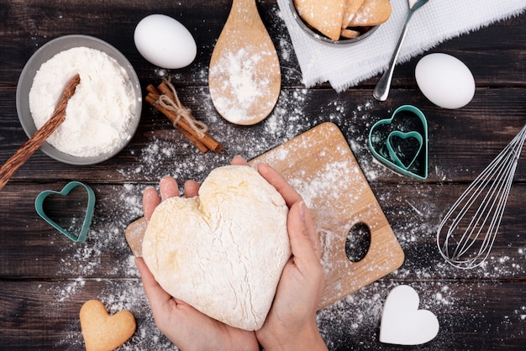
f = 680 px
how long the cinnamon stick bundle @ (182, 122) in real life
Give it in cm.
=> 8.6 cm.
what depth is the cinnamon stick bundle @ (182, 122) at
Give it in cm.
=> 59.5 cm.
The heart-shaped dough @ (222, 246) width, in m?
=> 0.119 m.
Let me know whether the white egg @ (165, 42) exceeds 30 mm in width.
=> Yes.
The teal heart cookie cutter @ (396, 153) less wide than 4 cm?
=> No.
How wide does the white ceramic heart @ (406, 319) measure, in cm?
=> 5.4 cm.
